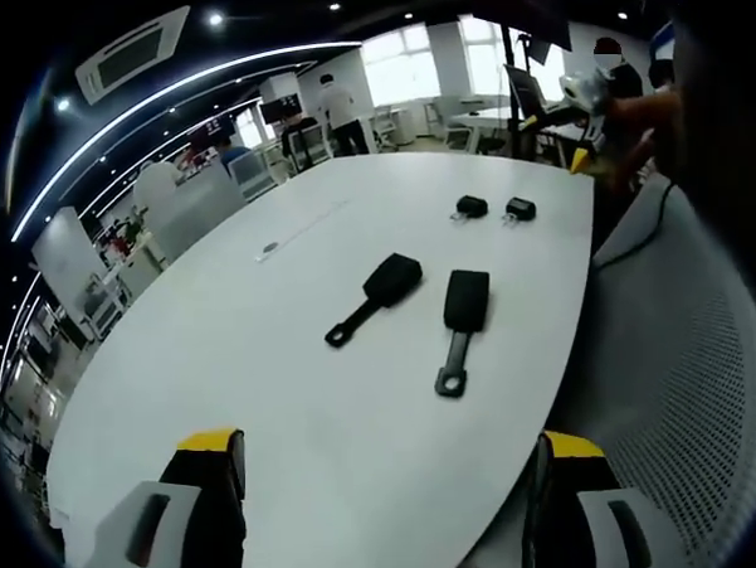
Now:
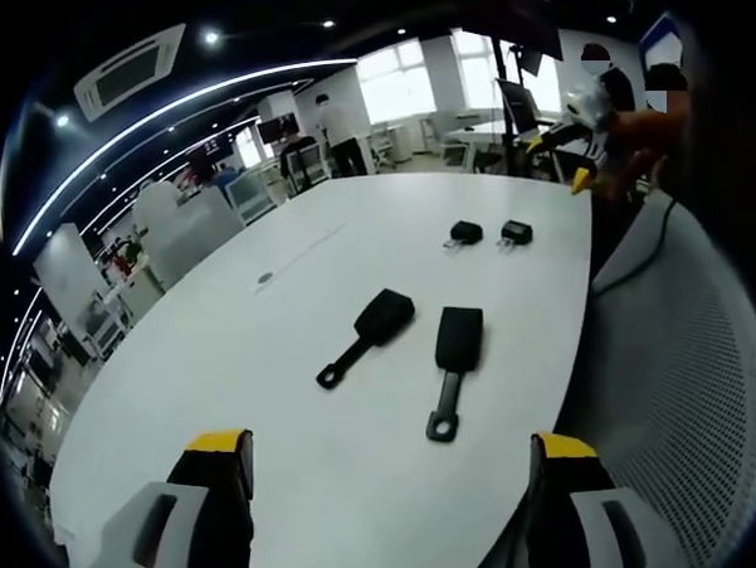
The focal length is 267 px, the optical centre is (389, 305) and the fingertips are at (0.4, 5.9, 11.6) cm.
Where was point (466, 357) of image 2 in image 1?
[474, 317]
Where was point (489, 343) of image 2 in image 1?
[495, 307]
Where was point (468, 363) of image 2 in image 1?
[476, 323]
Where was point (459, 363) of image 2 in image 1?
[467, 322]
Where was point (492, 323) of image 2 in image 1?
[497, 289]
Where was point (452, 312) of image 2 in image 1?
[460, 275]
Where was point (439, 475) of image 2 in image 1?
[447, 434]
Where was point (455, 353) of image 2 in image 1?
[463, 312]
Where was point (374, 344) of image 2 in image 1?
[382, 305]
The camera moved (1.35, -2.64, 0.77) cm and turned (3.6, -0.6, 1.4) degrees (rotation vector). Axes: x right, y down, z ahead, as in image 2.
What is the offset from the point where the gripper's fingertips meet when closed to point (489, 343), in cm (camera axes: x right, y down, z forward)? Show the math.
Match in image 1: (495, 307)
Lens distortion: too large to triangulate
Estimated depth ≈ 29.8 cm
Right of the camera ≈ 11.9 cm
Down from the camera ≈ 4.4 cm
Offset = (right, down, depth) - fingertips = (11.9, 4.4, 29.8) - (0.4, 5.9, 11.6) = (11.5, -1.5, 18.2) cm
If I closed now, would that point be between the fingertips? no
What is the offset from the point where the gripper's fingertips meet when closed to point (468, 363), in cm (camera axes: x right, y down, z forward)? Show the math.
Match in image 1: (476, 323)
Lens distortion: too large to triangulate
Estimated depth ≈ 26.9 cm
Right of the camera ≈ 8.4 cm
Down from the camera ≈ 6.0 cm
Offset = (right, down, depth) - fingertips = (8.4, 6.0, 26.9) - (0.4, 5.9, 11.6) = (8.0, 0.1, 15.3) cm
If I closed now, would that point be between the fingertips? no
